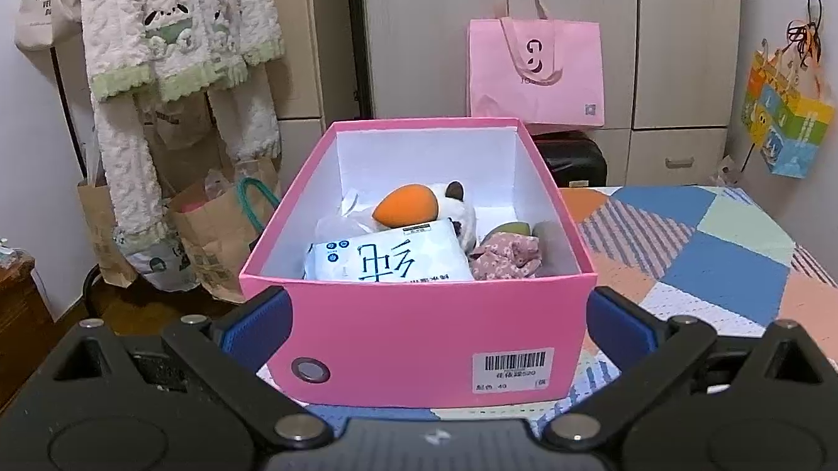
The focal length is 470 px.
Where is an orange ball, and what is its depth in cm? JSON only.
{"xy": [406, 205], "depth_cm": 37.6}
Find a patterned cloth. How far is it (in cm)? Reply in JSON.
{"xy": [686, 251], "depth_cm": 43.4}
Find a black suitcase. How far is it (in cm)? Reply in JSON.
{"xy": [574, 158], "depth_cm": 101.8}
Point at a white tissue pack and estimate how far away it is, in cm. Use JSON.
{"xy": [427, 251], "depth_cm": 34.5}
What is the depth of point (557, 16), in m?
1.089
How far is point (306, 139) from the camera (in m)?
1.337
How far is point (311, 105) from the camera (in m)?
1.299
